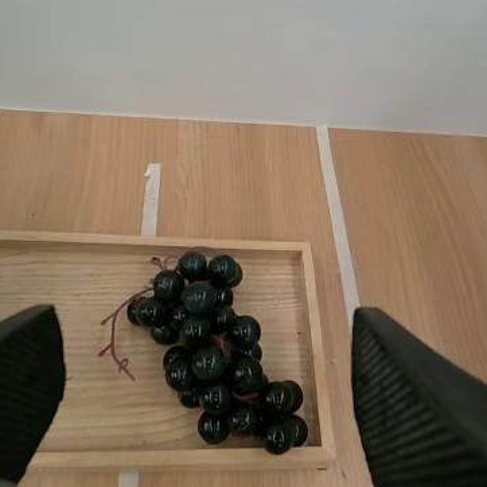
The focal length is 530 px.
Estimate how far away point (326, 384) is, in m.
0.35
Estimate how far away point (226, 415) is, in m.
0.32
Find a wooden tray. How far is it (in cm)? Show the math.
Location: (117, 420)
Edges: (127, 468), (134, 237)
Size in the image = √((134 − 127)² + (468 − 237)²) = 231 px
Real size ≈ 15.9 cm
Depth = focal length × real size ÷ size in the image = 530 × 15.9 ÷ 231 = 36.5 cm
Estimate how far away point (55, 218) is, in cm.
42.8
